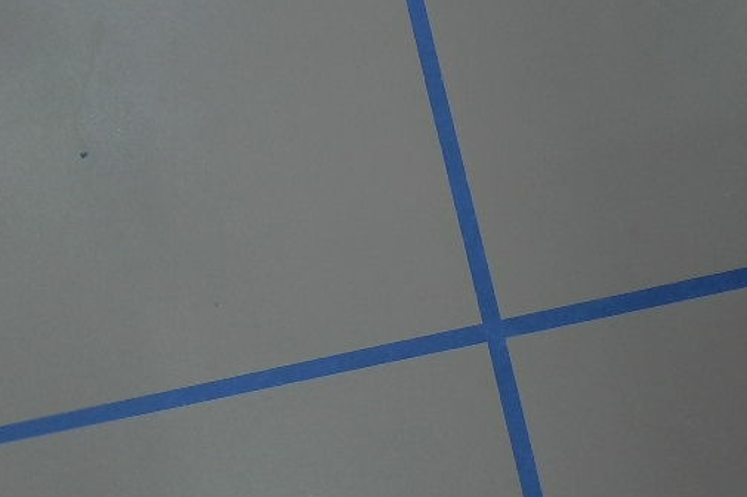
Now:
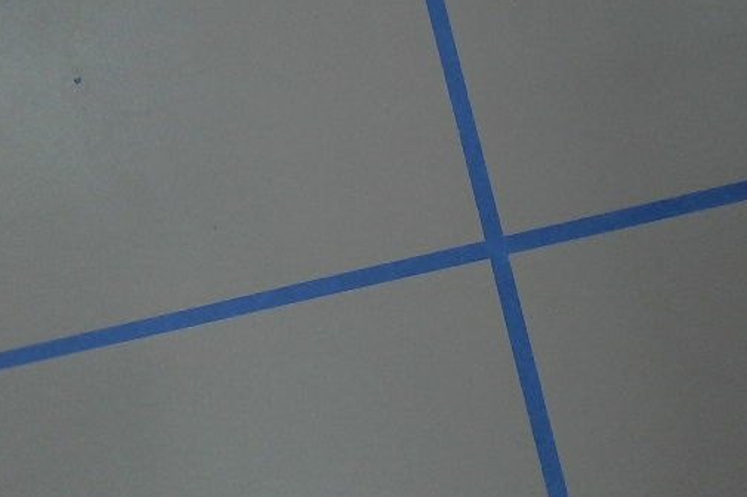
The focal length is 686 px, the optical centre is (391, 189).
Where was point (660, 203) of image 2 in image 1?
[657, 290]
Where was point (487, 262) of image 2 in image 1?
[484, 346]
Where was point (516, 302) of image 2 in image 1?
[513, 385]
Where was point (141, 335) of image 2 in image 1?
[143, 408]
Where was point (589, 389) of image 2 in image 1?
[585, 475]
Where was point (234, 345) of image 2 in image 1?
[234, 421]
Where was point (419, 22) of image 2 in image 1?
[419, 104]
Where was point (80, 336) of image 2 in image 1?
[84, 408]
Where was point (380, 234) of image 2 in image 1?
[379, 314]
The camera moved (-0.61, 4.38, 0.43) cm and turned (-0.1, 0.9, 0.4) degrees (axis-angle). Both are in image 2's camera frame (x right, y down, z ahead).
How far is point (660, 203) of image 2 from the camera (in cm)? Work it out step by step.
Same point in image 1: (657, 290)
Lens distortion: small
Corrected for the turn = (657, 290) rotated by (0.1, -0.9, -0.4) degrees = (645, 286)
Disparity in y = 286 − 203 = 83 px
Pixels from centre = 286 − 189 = 97 px
Depth = (focal length × move down − pixels from centre × move ahead) ÷ disparity = (686 × 4.38 − 97 × 0.43) ÷ 83 = (3004.68 − 41.71) ÷ 83 = 2962.97 ÷ 83 = 35.7 cm
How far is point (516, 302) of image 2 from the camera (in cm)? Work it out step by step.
Same point in image 1: (513, 385)
Lens distortion: small
Corrected for the turn = (513, 385) rotated by (0.1, -0.9, -0.4) degrees = (503, 382)
Disparity in y = 382 − 302 = 80 px
Pixels from centre = 382 − 189 = 193 px
Depth = (focal length × move down − pixels from centre × move ahead) ÷ disparity = (686 × 4.38 − 193 × 0.43) ÷ 80 = (3004.68 − 82.99) ÷ 80 = 2921.69 ÷ 80 = 36.5 cm
